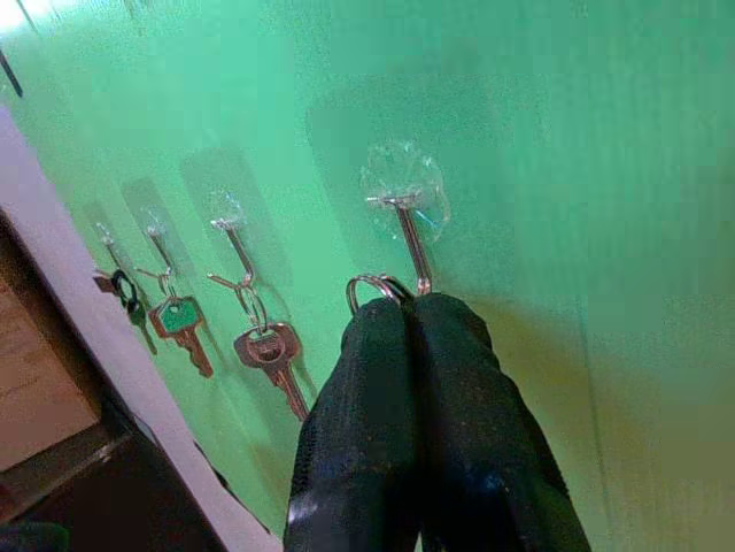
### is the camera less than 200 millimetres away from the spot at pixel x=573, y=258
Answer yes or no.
yes

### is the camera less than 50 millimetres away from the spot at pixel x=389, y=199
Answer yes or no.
no

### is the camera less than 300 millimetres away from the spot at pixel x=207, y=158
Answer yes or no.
yes

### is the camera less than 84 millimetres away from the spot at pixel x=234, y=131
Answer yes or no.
no

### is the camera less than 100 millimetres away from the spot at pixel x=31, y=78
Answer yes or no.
no

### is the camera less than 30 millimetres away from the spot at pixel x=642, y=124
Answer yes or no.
no

